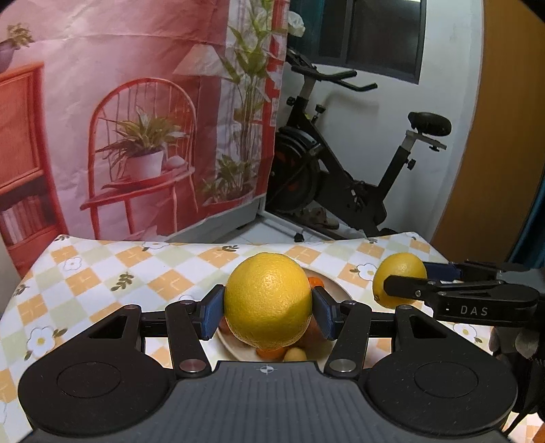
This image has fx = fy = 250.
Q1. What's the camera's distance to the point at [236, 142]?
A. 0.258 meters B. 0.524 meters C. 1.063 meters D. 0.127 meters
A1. C. 1.063 meters

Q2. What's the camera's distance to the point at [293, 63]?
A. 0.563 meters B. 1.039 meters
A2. B. 1.039 meters

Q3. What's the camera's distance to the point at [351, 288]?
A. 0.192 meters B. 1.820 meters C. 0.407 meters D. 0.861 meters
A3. C. 0.407 meters

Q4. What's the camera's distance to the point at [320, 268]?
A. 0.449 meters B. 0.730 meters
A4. A. 0.449 meters

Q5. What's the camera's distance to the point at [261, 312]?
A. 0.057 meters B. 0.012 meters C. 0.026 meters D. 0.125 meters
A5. D. 0.125 meters

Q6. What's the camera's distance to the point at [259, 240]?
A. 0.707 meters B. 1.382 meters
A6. B. 1.382 meters

